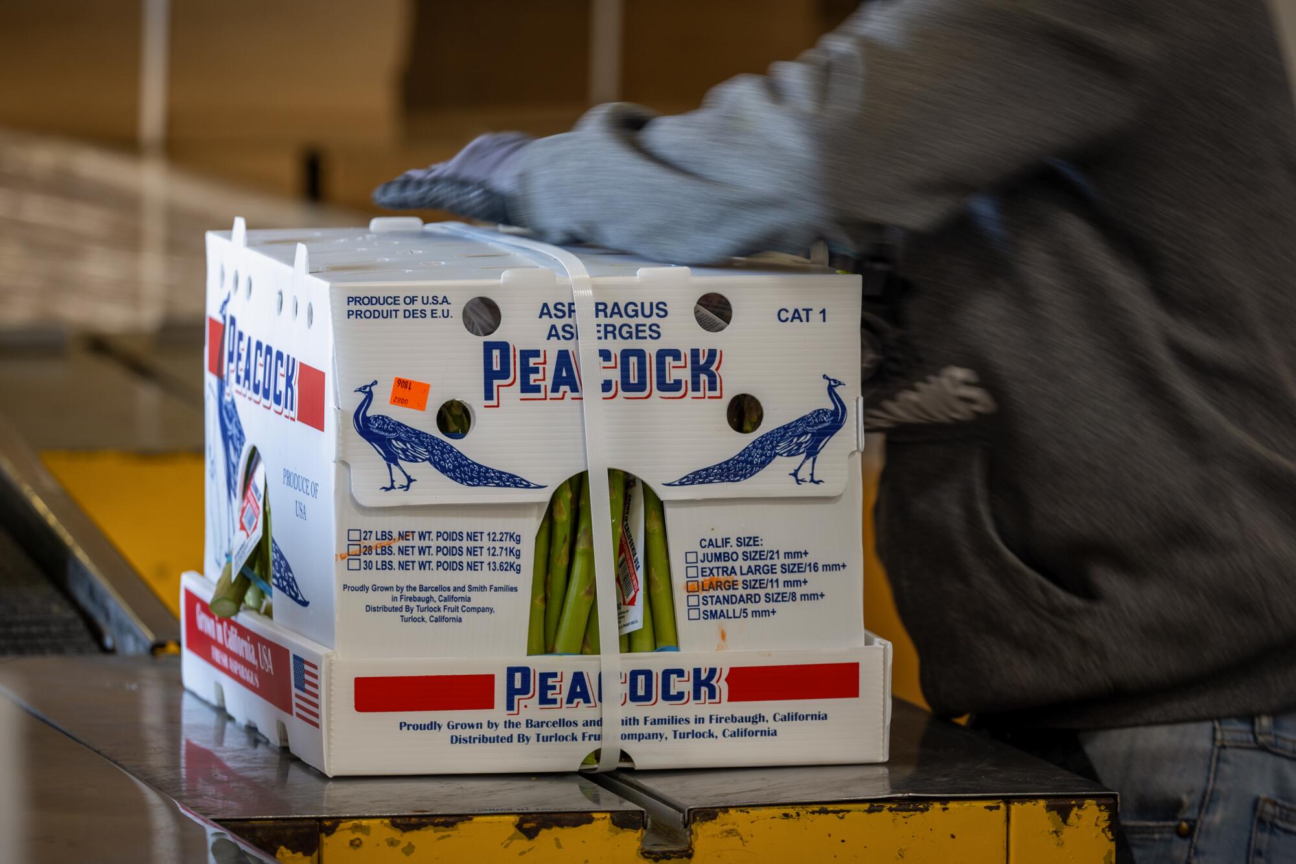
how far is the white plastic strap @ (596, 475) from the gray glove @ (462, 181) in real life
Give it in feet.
1.0 ft

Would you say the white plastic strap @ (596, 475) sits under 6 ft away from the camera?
Yep

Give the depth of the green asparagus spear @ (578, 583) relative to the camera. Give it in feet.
4.9 ft

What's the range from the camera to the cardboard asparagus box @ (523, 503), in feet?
4.9 ft

